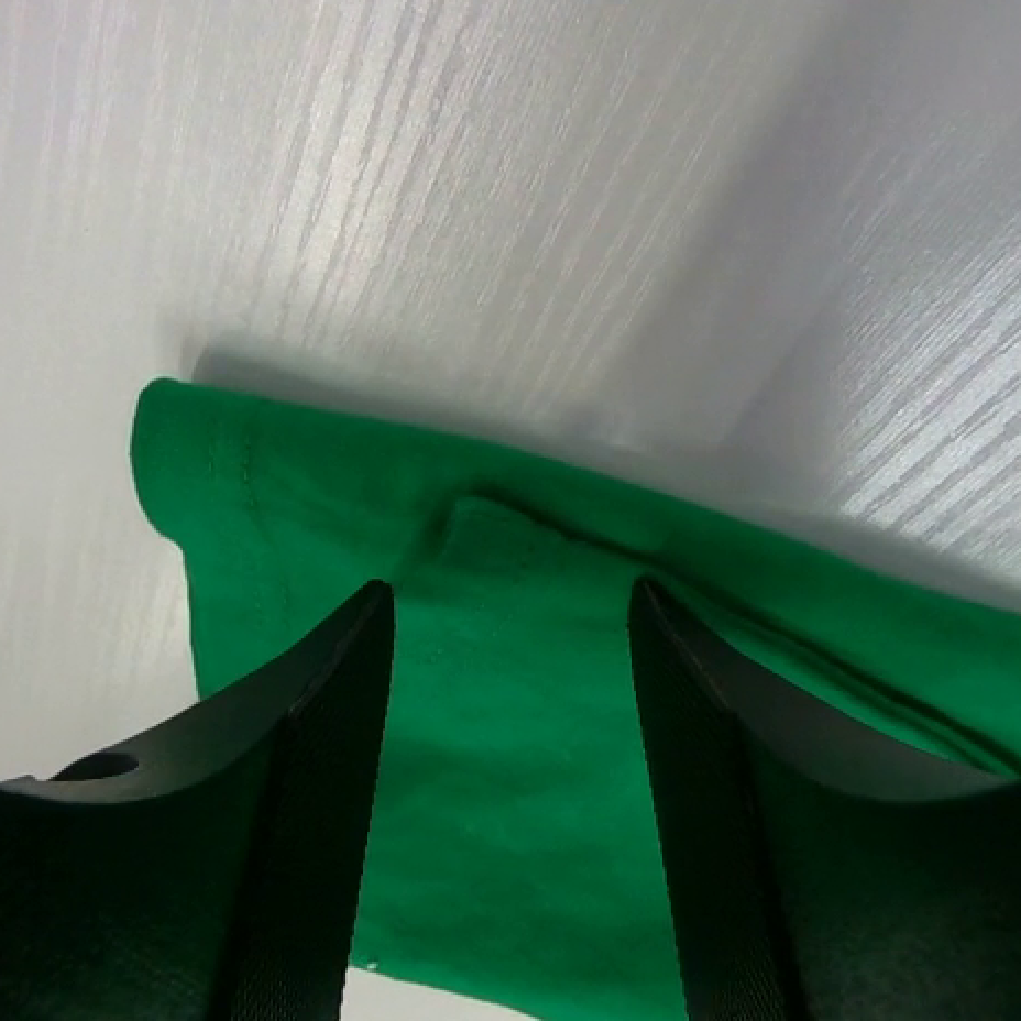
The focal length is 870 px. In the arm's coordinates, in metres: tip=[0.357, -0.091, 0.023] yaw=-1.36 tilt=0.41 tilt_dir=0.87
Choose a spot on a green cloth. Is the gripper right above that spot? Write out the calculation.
Green cloth: pixel (513, 870)
Where the gripper would land: (512, 598)
Offset right in the picture ≈ 0.001 m
Offset up in the picture ≈ -0.072 m
Picture right, in the arm's axes = (cos(yaw), sin(yaw)) = (cos(-1.36), sin(-1.36)) = (0.209, -0.978)
Picture up, in the arm's axes = (-sin(yaw), cos(yaw)) = (0.978, 0.209)
Move = offset right * picture right + offset up * picture up = 0.001 * (0.209, -0.978) + (-0.072) * (0.978, 0.209) = (-0.070, -0.016) m
Target = tip + move = (0.357, -0.091) + (-0.070, -0.016) = (0.287, -0.107) m
Length of the move = sqrt((-0.070)^2 + (-0.016)^2) = 0.072 m
Lined up (within 0.02 m)? 0.072 >= 0.02, so no
